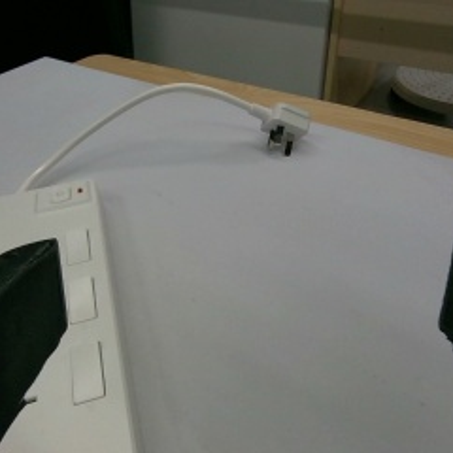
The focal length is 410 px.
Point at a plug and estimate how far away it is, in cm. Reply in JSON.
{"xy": [287, 121], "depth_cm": 34.7}
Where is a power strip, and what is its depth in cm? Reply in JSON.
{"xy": [76, 418], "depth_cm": 17.0}
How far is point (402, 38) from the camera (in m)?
1.226
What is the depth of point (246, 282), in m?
0.253
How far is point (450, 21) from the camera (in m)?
1.137
